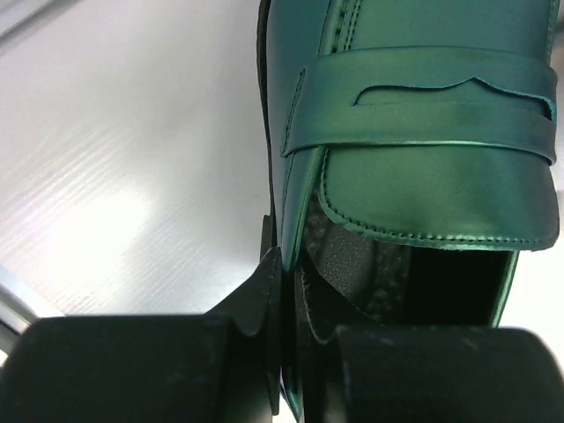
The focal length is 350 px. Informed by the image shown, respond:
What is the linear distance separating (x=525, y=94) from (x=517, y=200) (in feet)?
0.107

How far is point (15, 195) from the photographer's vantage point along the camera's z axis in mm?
223

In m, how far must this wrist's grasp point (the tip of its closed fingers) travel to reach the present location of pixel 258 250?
0.135

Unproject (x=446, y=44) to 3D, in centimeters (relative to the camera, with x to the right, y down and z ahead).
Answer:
(4.8, -5.0, 10.2)

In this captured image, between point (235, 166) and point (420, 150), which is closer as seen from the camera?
point (420, 150)

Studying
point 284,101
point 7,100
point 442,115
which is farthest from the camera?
point 7,100

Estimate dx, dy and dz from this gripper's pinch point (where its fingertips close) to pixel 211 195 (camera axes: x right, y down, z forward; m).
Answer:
(-0.059, -0.032, 0.115)

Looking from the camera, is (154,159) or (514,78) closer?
(514,78)

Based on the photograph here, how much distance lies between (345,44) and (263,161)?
17.0cm

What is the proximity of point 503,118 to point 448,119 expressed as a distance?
0.052ft

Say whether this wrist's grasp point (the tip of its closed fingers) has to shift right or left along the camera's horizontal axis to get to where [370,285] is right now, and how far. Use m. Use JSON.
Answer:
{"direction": "right", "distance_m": 0.045}

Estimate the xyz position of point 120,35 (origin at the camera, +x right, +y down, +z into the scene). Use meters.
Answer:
(-0.112, -0.119, 0.230)

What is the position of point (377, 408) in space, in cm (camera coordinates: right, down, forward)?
(0.8, 1.6, 2.8)

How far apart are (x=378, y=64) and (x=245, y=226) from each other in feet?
0.628

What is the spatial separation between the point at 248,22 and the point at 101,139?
137 mm

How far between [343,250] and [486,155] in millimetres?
99

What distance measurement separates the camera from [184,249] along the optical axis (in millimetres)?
263

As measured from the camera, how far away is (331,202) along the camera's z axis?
0.344 feet

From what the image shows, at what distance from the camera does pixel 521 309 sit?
39.3cm

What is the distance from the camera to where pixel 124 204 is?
9.65 inches

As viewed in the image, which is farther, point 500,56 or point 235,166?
point 235,166

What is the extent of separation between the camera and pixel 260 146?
271 mm

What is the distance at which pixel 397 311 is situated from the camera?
0.618 feet

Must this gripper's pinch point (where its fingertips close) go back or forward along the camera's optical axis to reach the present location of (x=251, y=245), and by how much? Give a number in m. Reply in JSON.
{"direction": "forward", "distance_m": 0.130}

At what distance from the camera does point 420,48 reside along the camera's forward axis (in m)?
0.101

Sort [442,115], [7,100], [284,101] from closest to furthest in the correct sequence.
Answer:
[442,115], [284,101], [7,100]

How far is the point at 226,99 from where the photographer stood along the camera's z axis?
0.845ft
